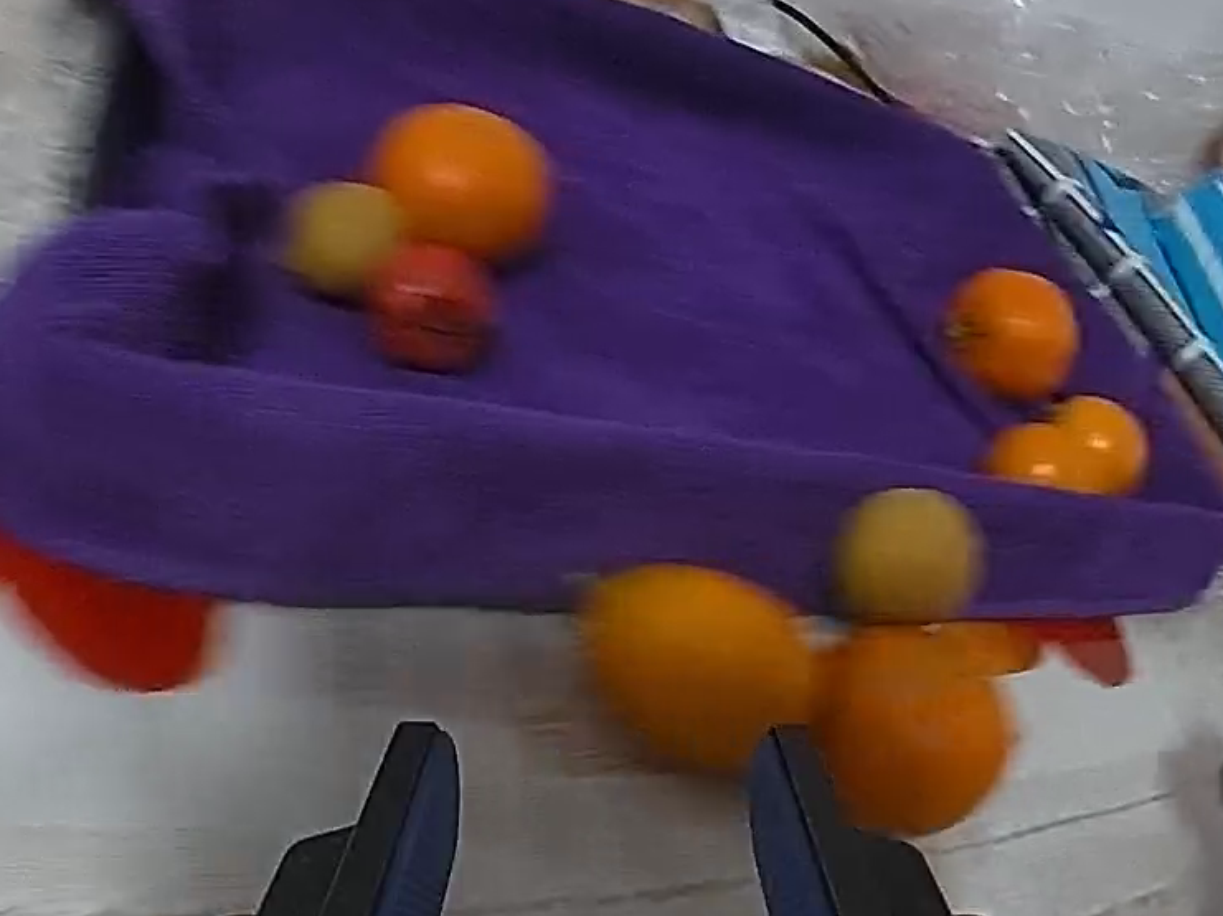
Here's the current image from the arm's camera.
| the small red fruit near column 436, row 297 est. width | 1.0 inches |
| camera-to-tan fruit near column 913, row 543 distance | 7.2 inches |
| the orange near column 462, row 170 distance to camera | 8.3 inches |
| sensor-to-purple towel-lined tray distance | 10.3 inches |
